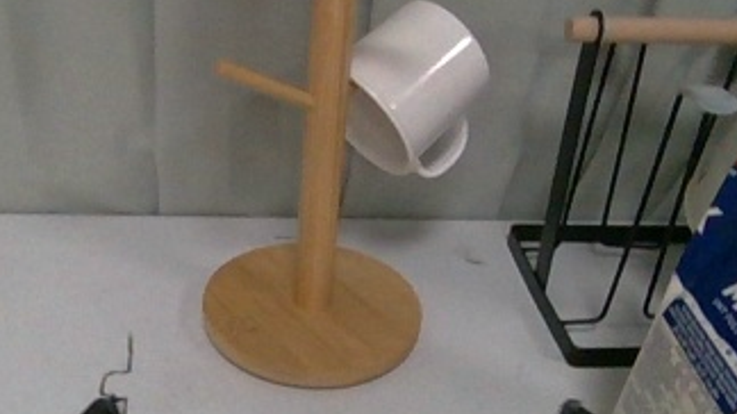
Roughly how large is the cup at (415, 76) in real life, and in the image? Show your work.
Physical size ≈ 8.9 cm
Opposite edges: (385, 169), (439, 7)
Size in pixels = √((439 - 385)² + (169 - 7)²) = 171 px
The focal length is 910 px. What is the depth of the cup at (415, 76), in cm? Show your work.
Distance = focal length · physical size / size in pixels = 910 · 8.9 / 171 = 47.4 cm
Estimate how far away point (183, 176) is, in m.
0.59
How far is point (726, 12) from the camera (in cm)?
52.7
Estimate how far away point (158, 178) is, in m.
0.60
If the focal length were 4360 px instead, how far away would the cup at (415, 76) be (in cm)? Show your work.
Distance = focal length · physical size / size in pixels = 4360 · 8.9 / 171 = 226.9 cm
